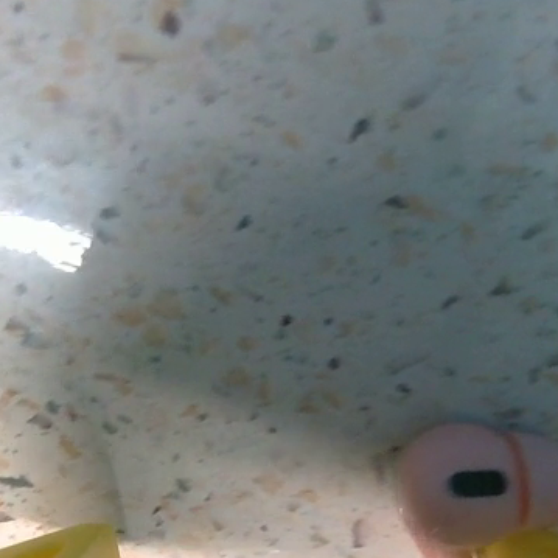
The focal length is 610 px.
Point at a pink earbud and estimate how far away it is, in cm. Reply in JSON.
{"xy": [477, 484], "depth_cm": 7.5}
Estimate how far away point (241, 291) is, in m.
0.074
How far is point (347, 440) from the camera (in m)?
0.084
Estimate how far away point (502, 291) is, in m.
0.071
